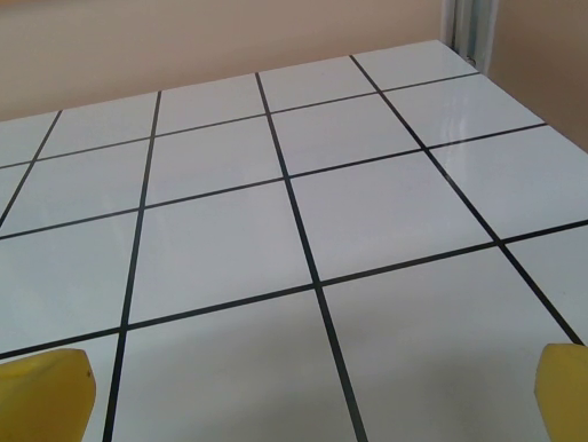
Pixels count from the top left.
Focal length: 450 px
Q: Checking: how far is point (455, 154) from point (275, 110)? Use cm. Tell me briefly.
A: As the crow flies, point (455, 154) to point (275, 110) is 16.1 centimetres.
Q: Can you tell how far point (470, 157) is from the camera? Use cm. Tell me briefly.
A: From where the picture was taken, point (470, 157) is about 30.1 centimetres away.
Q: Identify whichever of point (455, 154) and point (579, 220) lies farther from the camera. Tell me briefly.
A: Between point (455, 154) and point (579, 220), the greater distance from the camera belongs to point (455, 154).
